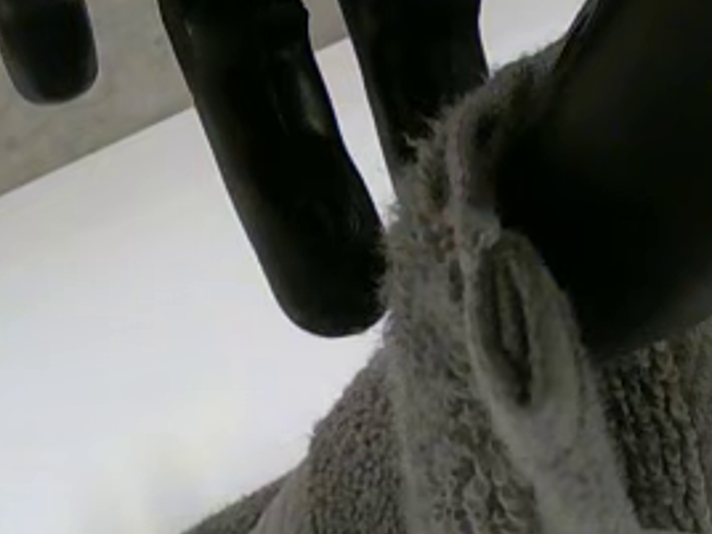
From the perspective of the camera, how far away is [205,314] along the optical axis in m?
0.43

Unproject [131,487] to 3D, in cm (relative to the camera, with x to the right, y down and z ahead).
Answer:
(-7.2, 7.1, 33.2)

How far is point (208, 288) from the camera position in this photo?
1.489ft

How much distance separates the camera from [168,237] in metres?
0.53

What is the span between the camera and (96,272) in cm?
51.8

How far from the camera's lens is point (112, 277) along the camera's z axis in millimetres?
503

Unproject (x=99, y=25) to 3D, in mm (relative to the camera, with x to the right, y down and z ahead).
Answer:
(-170, -158, 717)

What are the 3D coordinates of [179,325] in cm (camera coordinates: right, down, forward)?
(-7.2, 2.5, 42.9)

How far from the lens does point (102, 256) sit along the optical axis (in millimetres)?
537

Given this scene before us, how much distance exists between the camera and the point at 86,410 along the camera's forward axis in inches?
15.35

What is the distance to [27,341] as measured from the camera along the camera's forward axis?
0.47 metres

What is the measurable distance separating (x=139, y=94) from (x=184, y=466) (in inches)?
17.92

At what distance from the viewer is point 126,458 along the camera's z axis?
34.8 cm
